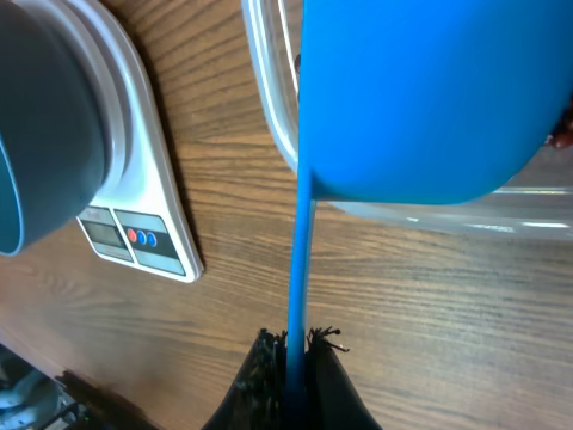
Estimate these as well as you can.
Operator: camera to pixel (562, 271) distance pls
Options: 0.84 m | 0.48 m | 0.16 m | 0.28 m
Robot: 0.16 m
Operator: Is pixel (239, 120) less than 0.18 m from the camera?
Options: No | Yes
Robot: No
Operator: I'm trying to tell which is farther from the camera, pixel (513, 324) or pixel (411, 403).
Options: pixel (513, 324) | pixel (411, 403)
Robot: pixel (411, 403)
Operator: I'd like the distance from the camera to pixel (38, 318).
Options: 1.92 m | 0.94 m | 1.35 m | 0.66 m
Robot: 0.66 m
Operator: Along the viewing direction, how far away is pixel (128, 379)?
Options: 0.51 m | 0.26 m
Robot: 0.51 m
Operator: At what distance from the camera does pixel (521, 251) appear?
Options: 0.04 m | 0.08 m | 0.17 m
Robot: 0.17 m
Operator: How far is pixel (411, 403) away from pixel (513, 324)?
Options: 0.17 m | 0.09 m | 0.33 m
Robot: 0.09 m
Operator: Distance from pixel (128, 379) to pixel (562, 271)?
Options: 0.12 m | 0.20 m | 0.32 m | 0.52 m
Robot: 0.52 m
